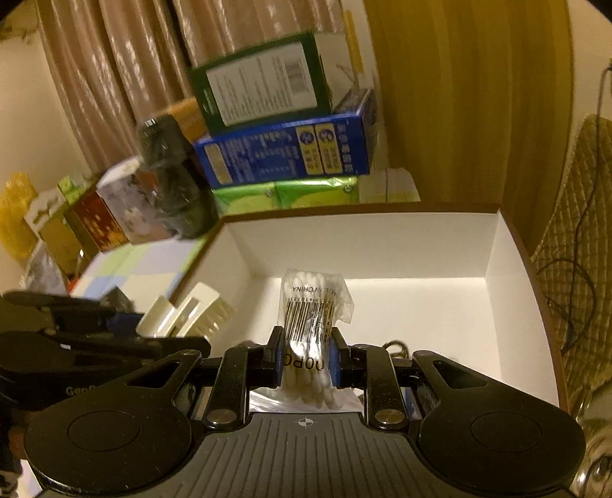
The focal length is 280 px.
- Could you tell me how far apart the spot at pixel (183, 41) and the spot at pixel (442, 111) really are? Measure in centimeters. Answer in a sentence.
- The real-world distance between the spot at pixel (183, 41) and the spot at pixel (442, 111) is approximately 135.6cm.
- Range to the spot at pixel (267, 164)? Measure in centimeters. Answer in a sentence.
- From where the picture was taken, the spot at pixel (267, 164) is about 41.7cm away.
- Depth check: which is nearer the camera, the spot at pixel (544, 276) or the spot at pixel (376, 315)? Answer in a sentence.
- The nearer to the camera, of the spot at pixel (544, 276) and the spot at pixel (376, 315), is the spot at pixel (376, 315).
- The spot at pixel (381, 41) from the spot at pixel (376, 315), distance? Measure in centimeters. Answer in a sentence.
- The real-world distance between the spot at pixel (381, 41) and the spot at pixel (376, 315) is approximately 48.5cm.
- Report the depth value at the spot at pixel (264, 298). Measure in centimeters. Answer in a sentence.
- The z-distance from the camera to the spot at pixel (264, 298) is 39.3cm.
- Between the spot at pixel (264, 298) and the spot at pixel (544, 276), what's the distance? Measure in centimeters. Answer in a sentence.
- The spot at pixel (544, 276) lies at a distance from the spot at pixel (264, 298) of about 67.6cm.
